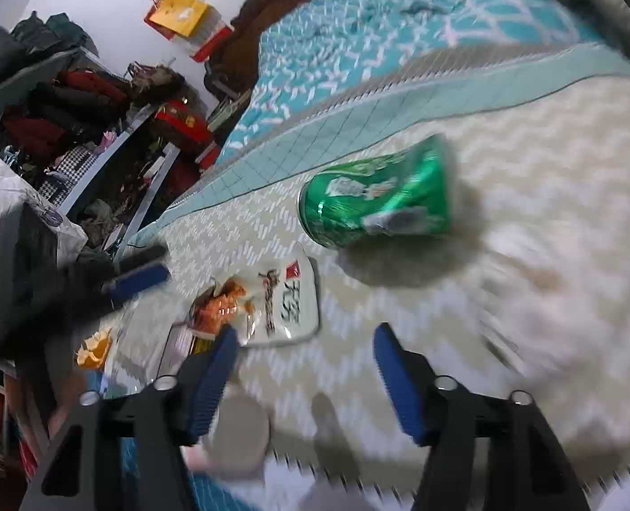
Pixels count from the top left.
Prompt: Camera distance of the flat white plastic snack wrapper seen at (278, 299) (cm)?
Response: 21.0 centimeters

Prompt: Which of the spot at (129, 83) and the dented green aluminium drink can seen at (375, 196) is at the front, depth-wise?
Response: the dented green aluminium drink can seen at (375, 196)

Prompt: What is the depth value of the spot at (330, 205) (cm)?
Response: 15.8 centimeters

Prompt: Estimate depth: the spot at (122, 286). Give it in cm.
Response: 19.9 centimeters

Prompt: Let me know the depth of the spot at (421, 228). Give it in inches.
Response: 5.0 inches

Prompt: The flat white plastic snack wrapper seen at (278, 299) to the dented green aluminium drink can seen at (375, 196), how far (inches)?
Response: 4.4 inches

